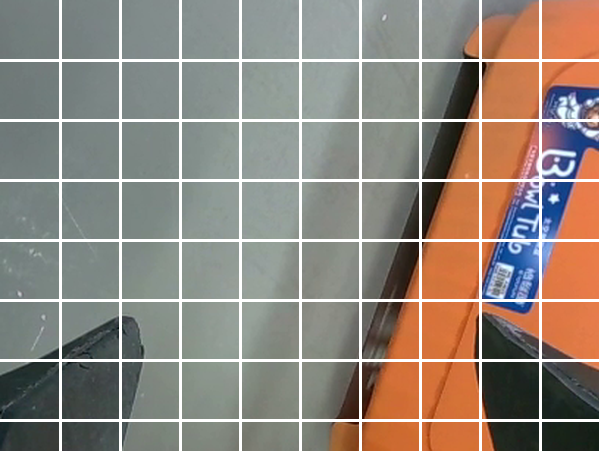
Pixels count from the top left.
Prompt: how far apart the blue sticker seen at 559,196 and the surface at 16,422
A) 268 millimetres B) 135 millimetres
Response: A

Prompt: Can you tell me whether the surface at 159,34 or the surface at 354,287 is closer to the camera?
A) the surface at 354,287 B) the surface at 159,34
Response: B

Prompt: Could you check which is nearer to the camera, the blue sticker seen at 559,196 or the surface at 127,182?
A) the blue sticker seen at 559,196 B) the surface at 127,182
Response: B

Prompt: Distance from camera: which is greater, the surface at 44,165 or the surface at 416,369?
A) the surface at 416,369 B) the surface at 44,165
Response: A

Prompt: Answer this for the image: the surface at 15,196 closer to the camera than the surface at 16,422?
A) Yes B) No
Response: B

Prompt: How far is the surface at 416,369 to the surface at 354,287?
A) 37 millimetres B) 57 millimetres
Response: B

